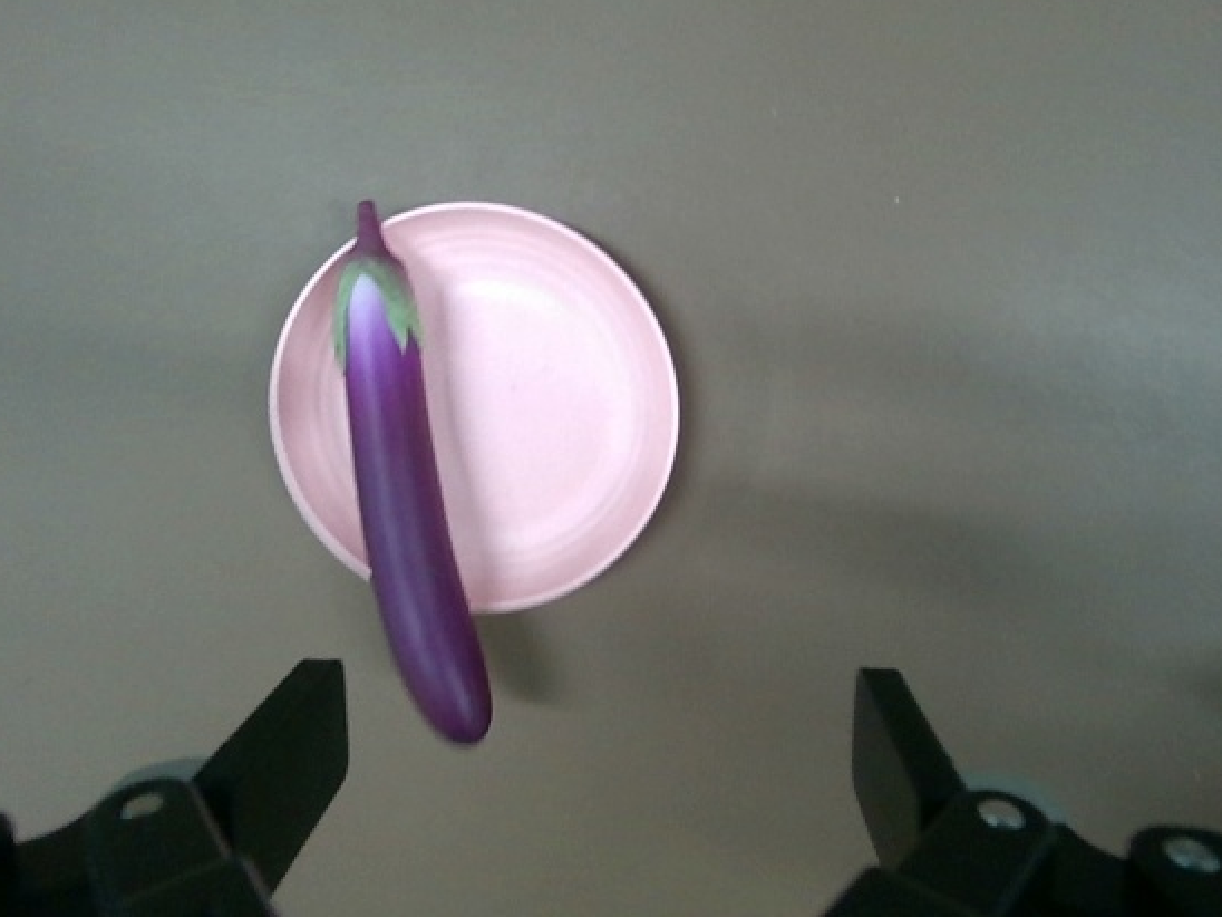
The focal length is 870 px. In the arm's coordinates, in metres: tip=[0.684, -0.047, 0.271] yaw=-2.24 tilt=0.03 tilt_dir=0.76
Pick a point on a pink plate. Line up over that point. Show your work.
Pink plate: pixel (563, 407)
Where the gripper would land: (651, 474)
Offset right in the image ≈ -0.044 m
Offset up in the image ≈ 0.033 m
Image right, in the arm's axes = (cos(yaw), sin(yaw)) = (cos(-2.24), sin(-2.24)) = (-0.620, -0.784)
Image up, in the arm's axes = (-sin(yaw), cos(yaw)) = (0.784, -0.620)
Move = offset right × image right + offset up × image up = -0.044 × (-0.620, -0.784) + 0.033 × (0.784, -0.620) = (0.053, 0.014) m
New position = tip + move = (0.684, -0.047) + (0.053, 0.014) = (0.737, -0.033) m
Length of the move = √(0.053² + 0.014²) = 0.055 m
Lined up already (within 0.02 m)? 0.055 ≥ 0.02, so no
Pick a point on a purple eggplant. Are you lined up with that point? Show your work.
Purple eggplant: pixel (404, 494)
Where the gripper would land: (651, 474)
Offset right in the image ≈ -0.110 m
Offset up in the image ≈ -0.001 m
Image right, in the arm's axes = (cos(yaw), sin(yaw)) = (cos(-2.24), sin(-2.24)) = (-0.620, -0.784)
Image up, in the arm's axes = (-sin(yaw), cos(yaw)) = (0.784, -0.620)
Move = offset right × image right + offset up × image up = -0.110 × (-0.620, -0.784) + (-0.001) × (0.784, -0.620) = (0.067, 0.087) m
New position = tip + move = (0.684, -0.047) + (0.067, 0.087) = (0.751, 0.040) m
Length of the move = √(0.067² + 0.087²) = 0.110 m
Lined up (within 0.02 m)? 0.110 ≥ 0.02, so no
